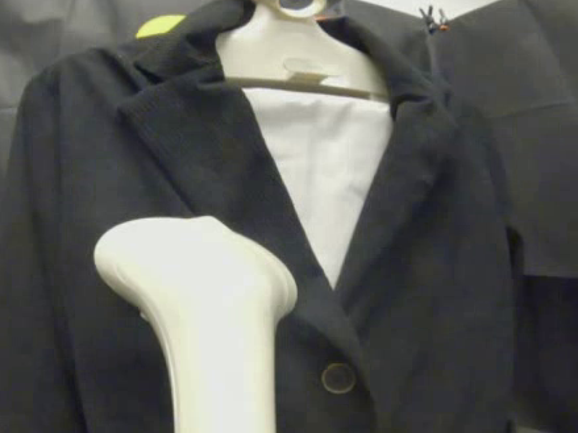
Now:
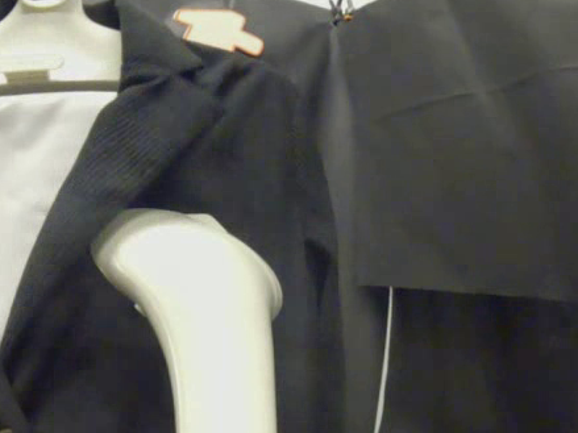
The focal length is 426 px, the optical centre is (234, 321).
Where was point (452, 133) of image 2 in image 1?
[551, 140]
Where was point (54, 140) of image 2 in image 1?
[353, 135]
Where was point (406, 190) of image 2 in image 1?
[515, 188]
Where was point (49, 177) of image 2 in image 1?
[356, 164]
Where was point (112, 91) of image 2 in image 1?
[380, 101]
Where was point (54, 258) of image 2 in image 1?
[385, 232]
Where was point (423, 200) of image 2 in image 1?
[530, 197]
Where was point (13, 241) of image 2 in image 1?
[338, 213]
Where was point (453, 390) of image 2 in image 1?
[556, 365]
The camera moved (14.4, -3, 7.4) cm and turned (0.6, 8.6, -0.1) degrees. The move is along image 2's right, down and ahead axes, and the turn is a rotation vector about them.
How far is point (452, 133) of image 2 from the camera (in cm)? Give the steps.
Same point in image 1: (551, 140)
Lens distortion: too large to triangulate
Depth by eye ≈ 52.8 cm
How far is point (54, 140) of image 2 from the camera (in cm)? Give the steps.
Same point in image 1: (353, 135)
Lens distortion: too large to triangulate
Depth by eye ≈ 20.2 cm
